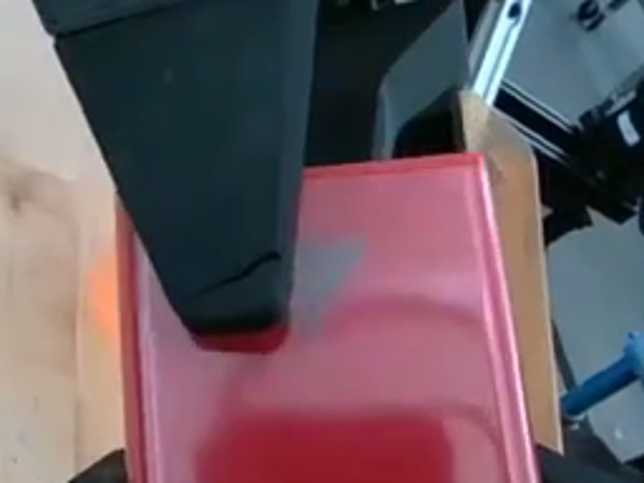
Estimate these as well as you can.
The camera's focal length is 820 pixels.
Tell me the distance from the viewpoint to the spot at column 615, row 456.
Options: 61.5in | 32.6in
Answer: 32.6in
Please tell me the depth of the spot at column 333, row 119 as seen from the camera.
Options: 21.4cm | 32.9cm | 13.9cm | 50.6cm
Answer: 13.9cm
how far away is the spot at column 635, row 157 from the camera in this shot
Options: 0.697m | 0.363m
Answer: 0.697m
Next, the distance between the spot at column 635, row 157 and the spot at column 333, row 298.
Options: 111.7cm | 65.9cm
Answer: 65.9cm
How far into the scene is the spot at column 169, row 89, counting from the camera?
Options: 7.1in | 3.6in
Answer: 3.6in
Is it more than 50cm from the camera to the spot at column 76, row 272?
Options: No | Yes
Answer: No
